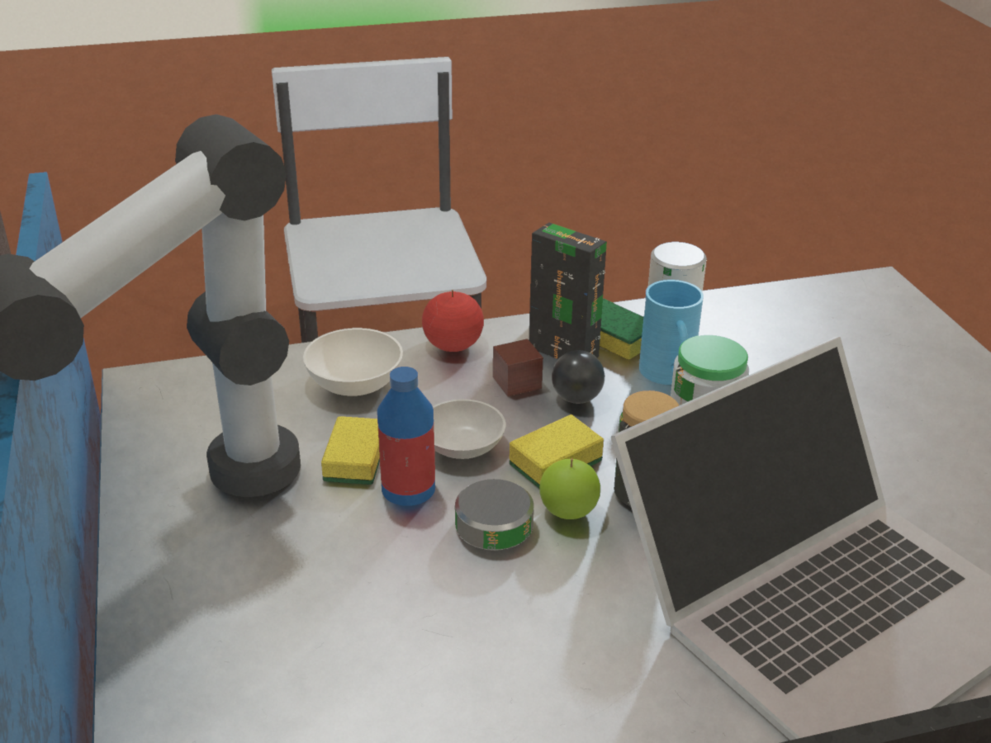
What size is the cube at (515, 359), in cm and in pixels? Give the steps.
Real size ~ 6.6 cm
Opposite edges: (512, 341), (523, 392)
Size in the image = sqrt((523 - 512)**2 + (392 - 341)**2) = 52 px
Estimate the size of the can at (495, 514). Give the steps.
Real size ~ 8.2 cm
Opposite edges: (455, 514), (533, 514)
Size in the image = 533 - 455 = 78 px
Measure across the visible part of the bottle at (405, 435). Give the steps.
Real size ~ 6.0 cm
Opposite edges: (378, 437), (434, 434)
Size in the image = sqrt((434 - 378)**2 + (437 - 434)**2) = 56 px
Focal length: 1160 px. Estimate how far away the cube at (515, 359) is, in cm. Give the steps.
Depth = focal length * real size / size in the image = 1160 * 6.6 / 52 = 147.2 cm
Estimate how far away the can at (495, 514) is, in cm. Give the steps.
Depth = focal length * real size / size in the image = 1160 * 8.2 / 78 = 121.9 cm
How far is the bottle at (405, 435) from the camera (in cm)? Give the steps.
Depth = focal length * real size / size in the image = 1160 * 6.0 / 56 = 124.3 cm
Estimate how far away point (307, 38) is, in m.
5.56
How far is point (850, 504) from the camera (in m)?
1.25
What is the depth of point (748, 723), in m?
1.04
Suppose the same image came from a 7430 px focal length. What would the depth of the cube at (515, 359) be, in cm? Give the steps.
Depth = focal length * real size / size in the image = 7430 * 6.6 / 52 = 943.0 cm
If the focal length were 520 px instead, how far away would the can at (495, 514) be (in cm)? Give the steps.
Depth = focal length * real size / size in the image = 520 * 8.2 / 78 = 54.7 cm
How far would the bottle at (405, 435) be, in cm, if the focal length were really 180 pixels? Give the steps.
Depth = focal length * real size / size in the image = 180 * 6.0 / 56 = 19.3 cm
